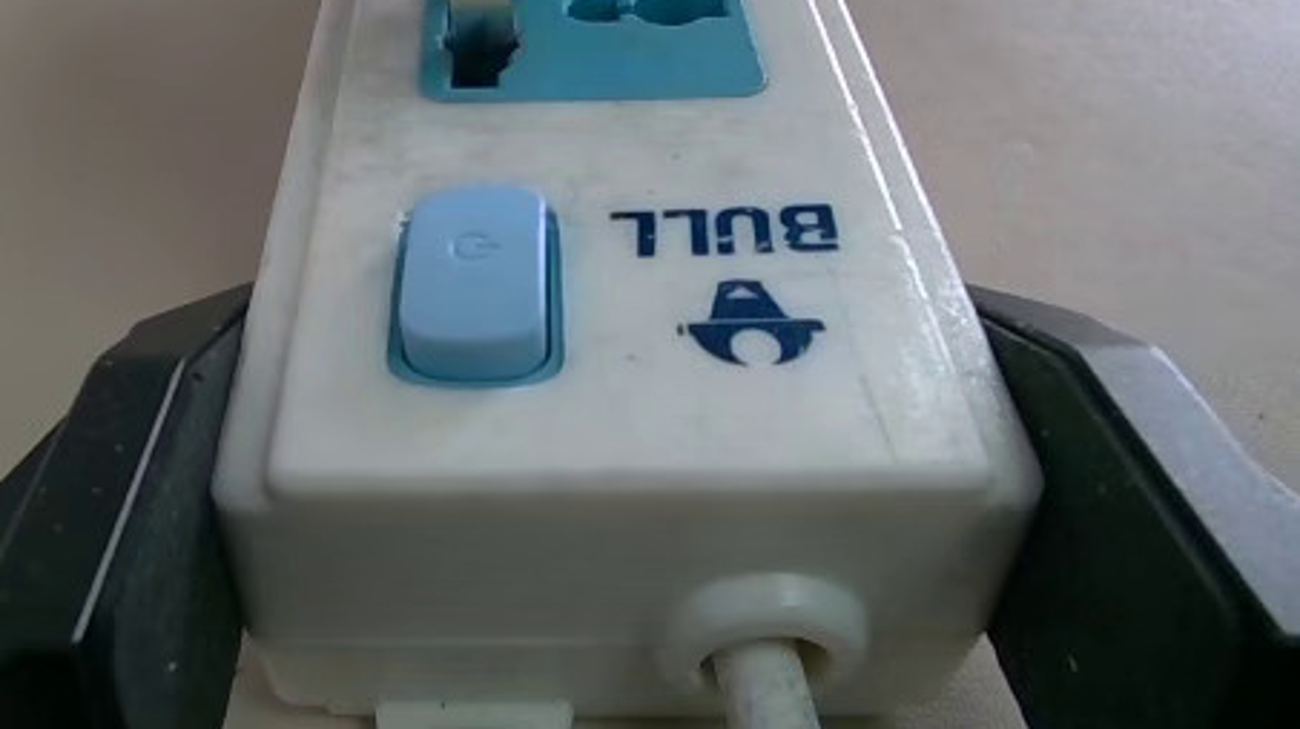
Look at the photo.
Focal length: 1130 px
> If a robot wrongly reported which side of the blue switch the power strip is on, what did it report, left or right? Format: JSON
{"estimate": "left"}
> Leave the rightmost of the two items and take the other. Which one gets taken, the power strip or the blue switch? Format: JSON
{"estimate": "the blue switch"}
